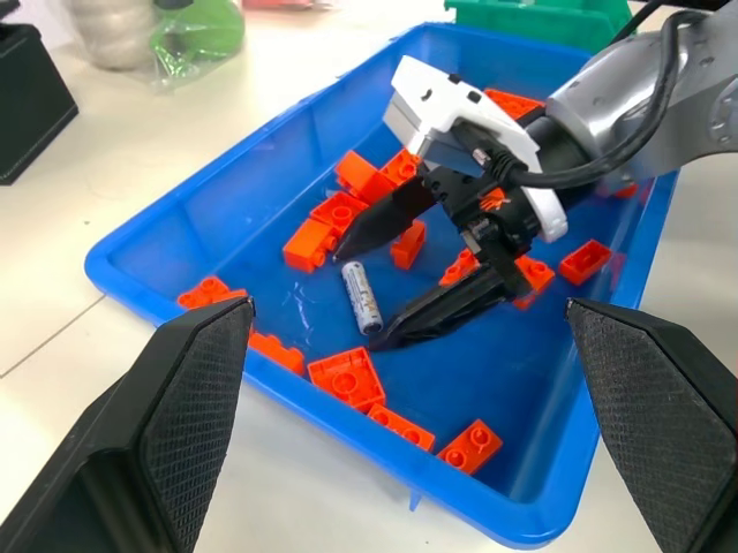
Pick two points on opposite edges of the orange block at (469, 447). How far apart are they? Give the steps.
Real size: about 1.5 cm
Edge pixels: (459, 436), (484, 463)
Size in the image = sqrt((484 - 459)^2 + (463 - 436)^2) = 37 px
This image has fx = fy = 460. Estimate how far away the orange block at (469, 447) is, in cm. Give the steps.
Distance = focal length * real size / size in the image = 460 * 1.5 / 37 = 18.6 cm
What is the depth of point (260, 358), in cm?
17.7
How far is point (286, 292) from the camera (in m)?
0.270
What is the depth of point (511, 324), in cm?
24.4
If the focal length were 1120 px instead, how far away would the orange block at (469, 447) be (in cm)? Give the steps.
Distance = focal length * real size / size in the image = 1120 * 1.5 / 37 = 45.4 cm
